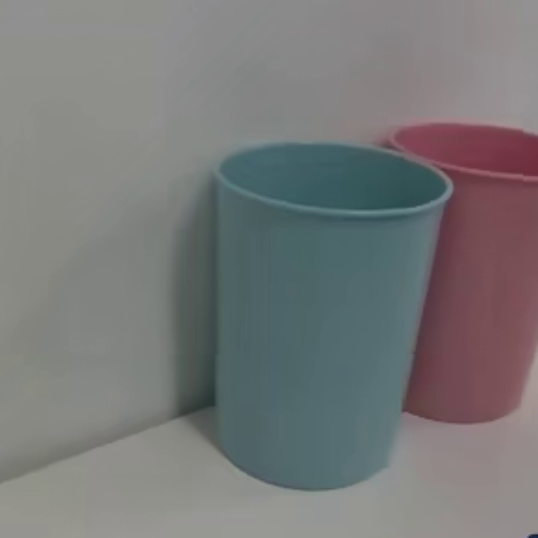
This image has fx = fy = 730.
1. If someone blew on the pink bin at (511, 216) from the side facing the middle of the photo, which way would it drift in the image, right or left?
right
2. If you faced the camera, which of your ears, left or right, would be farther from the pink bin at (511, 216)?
right
